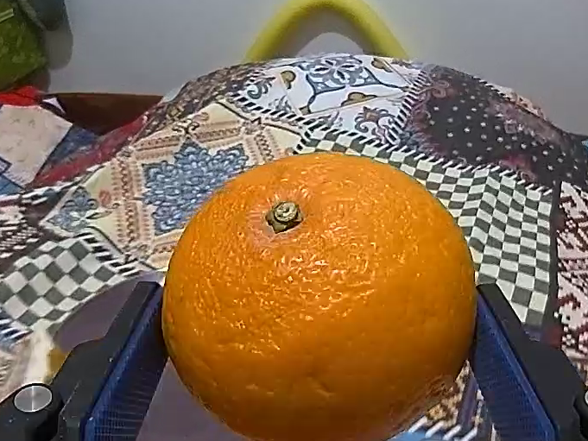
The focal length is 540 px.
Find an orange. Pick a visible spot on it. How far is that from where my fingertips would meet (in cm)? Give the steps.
Where the fingertips would meet: pixel (318, 309), depth ≈ 12.9 cm
Orange: pixel (317, 308), depth ≈ 8.5 cm
Forward = object depth - fingertip depth = 8.5 - 12.9 = -4.4 cm
Right of the fingertips ≈ -0.1 cm
Down from the fingertips ≈ -1.3 cm
Straight-line distance = sqrt(forward^2 + right^2 + down^2) = sqrt((-4.4)^2 + (-0.1)^2 + (-1.3)^2) = 4.6 cm
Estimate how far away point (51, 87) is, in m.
1.802
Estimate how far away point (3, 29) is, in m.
1.466
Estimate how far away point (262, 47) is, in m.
1.512
